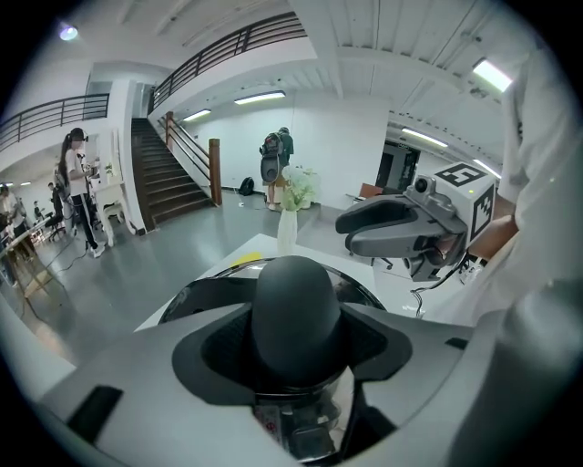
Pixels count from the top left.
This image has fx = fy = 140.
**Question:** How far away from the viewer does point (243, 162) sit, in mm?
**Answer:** Around 3352 millimetres.

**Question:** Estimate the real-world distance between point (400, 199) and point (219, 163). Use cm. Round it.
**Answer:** Around 298 centimetres.

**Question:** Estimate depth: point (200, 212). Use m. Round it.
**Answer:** Around 2.22 metres.

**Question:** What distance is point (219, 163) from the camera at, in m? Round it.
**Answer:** Around 2.30 metres.

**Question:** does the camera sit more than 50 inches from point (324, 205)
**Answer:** Yes.

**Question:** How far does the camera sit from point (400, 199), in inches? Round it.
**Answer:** Around 6 inches.

